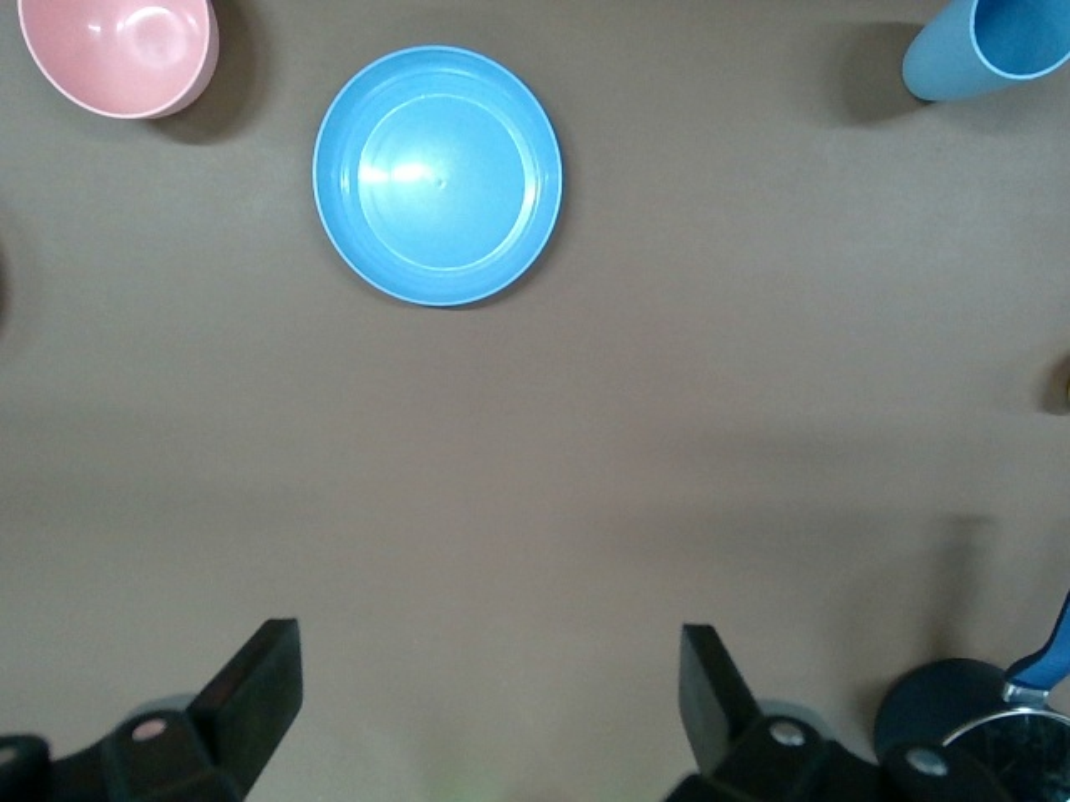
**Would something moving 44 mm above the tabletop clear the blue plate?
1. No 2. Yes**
2.

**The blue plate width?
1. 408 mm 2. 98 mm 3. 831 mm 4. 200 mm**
4.

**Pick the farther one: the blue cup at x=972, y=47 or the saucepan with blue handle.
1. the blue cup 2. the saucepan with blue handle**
2.

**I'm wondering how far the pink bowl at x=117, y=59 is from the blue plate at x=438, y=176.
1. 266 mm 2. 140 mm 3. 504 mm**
1.

